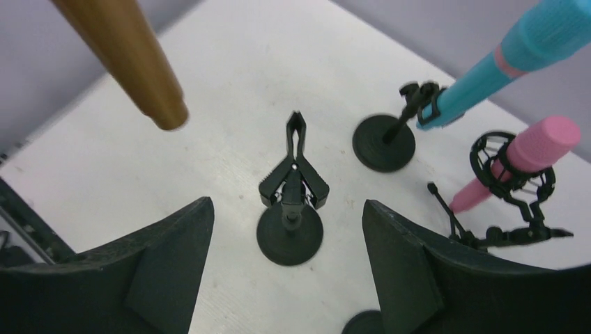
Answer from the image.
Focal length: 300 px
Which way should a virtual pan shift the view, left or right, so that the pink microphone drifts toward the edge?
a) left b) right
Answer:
a)
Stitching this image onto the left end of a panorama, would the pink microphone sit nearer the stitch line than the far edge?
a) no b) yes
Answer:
b)
